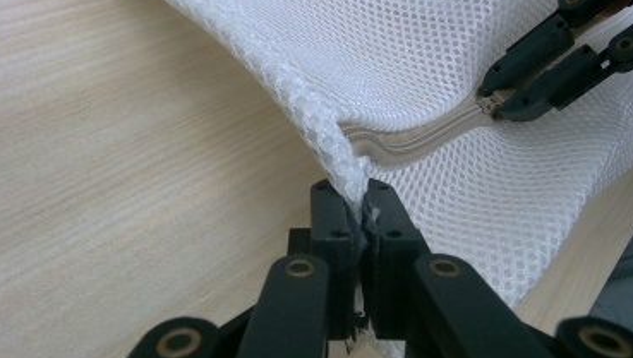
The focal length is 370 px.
the point at <391, 41> → the point at <307, 278> length (cm): 14
distance from the point at <294, 29> to the point at <481, 129> (cm): 10
distance between the point at <441, 105> and the point at <304, 209> (cm): 8
distance from camera to the point at <391, 41> (cm): 18
farther from lens, the point at <481, 129> or the point at <307, 278>: point at <481, 129>
